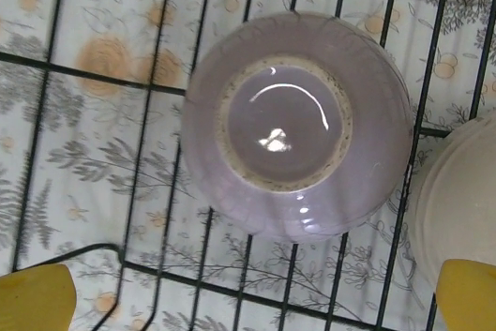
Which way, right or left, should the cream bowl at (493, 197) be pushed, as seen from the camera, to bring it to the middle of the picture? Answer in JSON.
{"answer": "left"}

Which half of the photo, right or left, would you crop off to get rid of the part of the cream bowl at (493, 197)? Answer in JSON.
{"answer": "right"}

